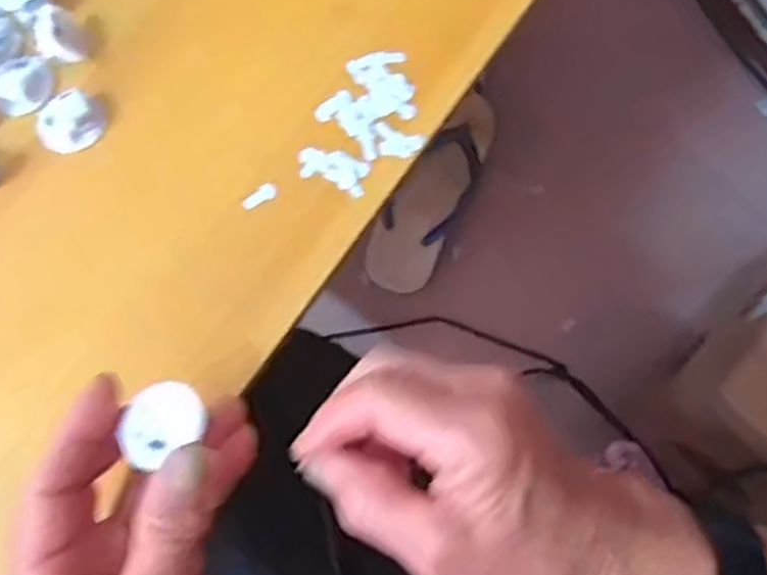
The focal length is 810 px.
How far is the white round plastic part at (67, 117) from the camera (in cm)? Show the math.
Opposite edges: (35, 121), (108, 121)
Physical span ≈ 3.8 cm
Apparent span = 108 - 35 = 73 px
Distance = focal length · physical span / apparent span = 810 · 3.8 / 73 = 42.2 cm
